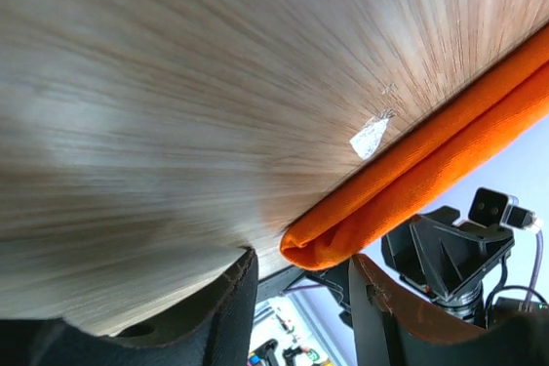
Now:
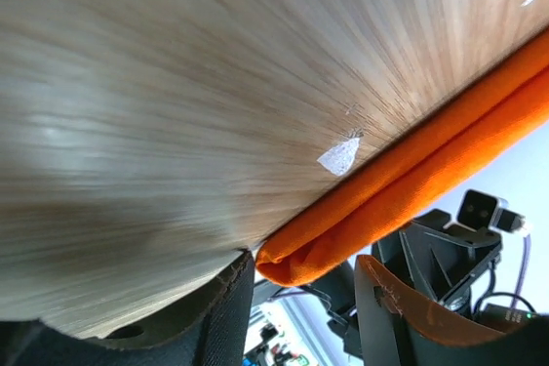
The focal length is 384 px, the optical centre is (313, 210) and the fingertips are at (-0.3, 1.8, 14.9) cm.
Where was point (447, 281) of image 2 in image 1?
[457, 275]
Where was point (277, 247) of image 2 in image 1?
[302, 231]
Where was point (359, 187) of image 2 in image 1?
[382, 171]
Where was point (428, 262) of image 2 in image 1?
[439, 255]
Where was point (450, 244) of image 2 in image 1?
[461, 238]
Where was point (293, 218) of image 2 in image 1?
[317, 202]
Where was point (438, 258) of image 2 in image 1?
[448, 251]
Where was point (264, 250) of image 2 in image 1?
[290, 235]
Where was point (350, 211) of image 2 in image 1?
[374, 194]
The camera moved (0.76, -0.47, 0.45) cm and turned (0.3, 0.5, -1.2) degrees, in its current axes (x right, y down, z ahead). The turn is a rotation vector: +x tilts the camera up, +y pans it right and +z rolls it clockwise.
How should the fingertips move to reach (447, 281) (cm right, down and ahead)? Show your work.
In image 1: (457, 275)
Lens distortion: small
Without the rotation = (457, 275) rotated by (-0.3, -0.5, 1.2) degrees = (452, 280)
Parallax in x = 452 − 447 = 5 px, too small to triangulate
Depth ≈ 34.6 cm
Right of the camera = (x − centre x) × depth / focal length = (447 − 313) × 34.6 / 384 = 12.1 cm
Down from the camera = (y − centre y) × depth / focal length = (281 − 210) × 34.6 / 384 = 6.4 cm
Offset = (right, down, depth) − fingertips = (12.1, 6.4, 34.6) − (-0.3, 1.8, 14.9) = (12.4, 4.6, 19.7) cm
Between the fingers? no
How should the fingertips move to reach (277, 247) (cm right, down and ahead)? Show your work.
In image 1: (302, 231)
Lens distortion: small
Without the rotation = (302, 231) rotated by (-0.3, -0.5, 1.2) degrees = (298, 233)
Parallax in x = 298 − 277 = 21 px
Pixels from centre = 298 − 313 = -15 px
Depth = (focal length × move right − pixels from centre × move ahead) / parallax = (384 × 0.76 − (-15) × 0.45) / 21 = (291.84 − (-6.75)) / 21 = 298.59 / 21 = 14.2 cm
Right of the camera = (x − centre x) × depth / focal length = (277 − 313) × 14.2 / 384 = -1.3 cm
Down from the camera = (y − centre y) × depth / focal length = (247 − 210) × 14.2 / 384 = 1.4 cm
Offset = (right, down, depth) − fingertips = (-1.3, 1.4, 14.2) − (-0.3, 1.8, 14.9) = (-1.0, -0.4, -0.7) cm
Between the fingers? yes
